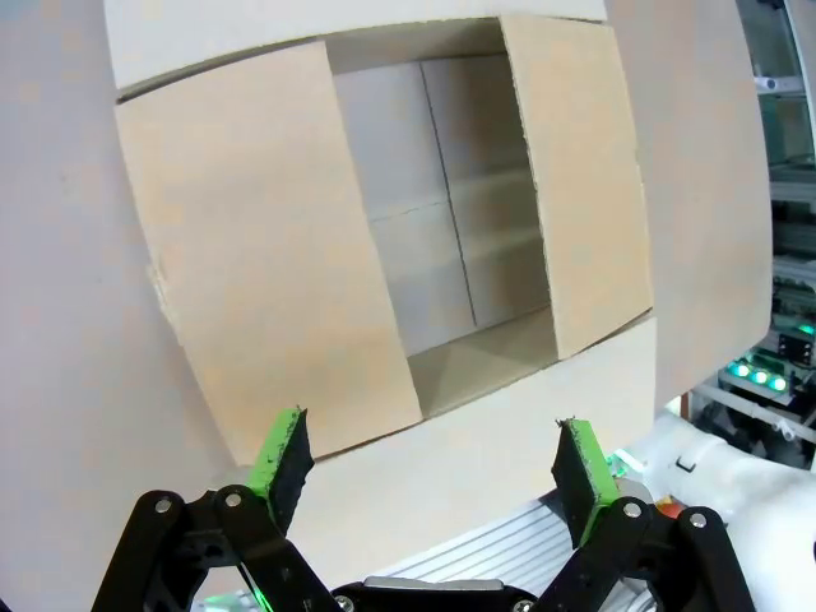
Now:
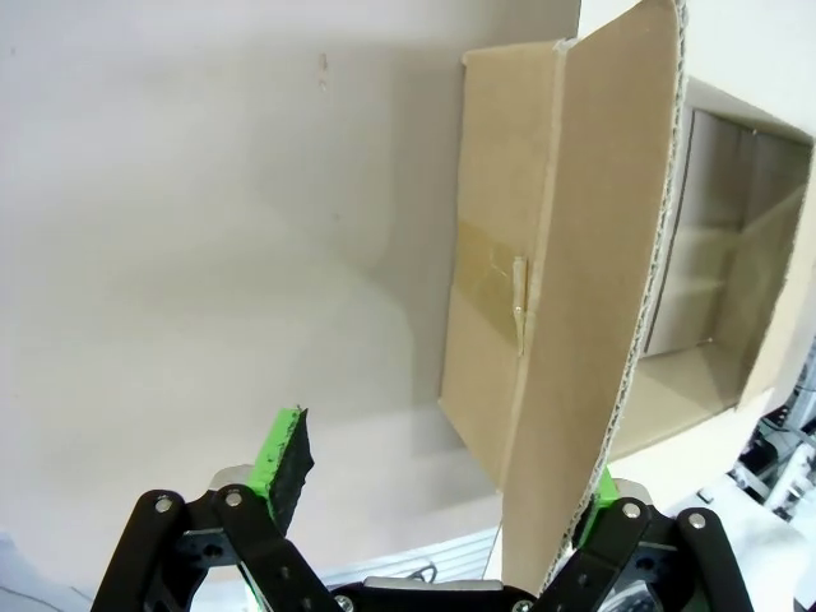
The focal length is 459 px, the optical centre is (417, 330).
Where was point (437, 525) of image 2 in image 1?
hidden
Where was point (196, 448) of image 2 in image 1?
[53, 496]
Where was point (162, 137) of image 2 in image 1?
out of view
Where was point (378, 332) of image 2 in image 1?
[134, 387]
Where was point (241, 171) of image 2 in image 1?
[17, 300]
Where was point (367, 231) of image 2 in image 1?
[100, 315]
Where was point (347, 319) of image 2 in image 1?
[109, 383]
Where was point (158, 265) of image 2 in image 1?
out of view
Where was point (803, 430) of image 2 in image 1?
out of view
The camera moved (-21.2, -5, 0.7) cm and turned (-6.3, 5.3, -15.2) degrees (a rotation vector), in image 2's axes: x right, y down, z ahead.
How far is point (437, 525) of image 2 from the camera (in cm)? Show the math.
Match in image 1: hidden, so can't triangulate
Depth by eye ≈ 35.4 cm
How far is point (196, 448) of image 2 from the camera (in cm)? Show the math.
Match in image 1: (53, 496)
Lens distortion: too large to triangulate
Depth by eye ≈ 24.8 cm
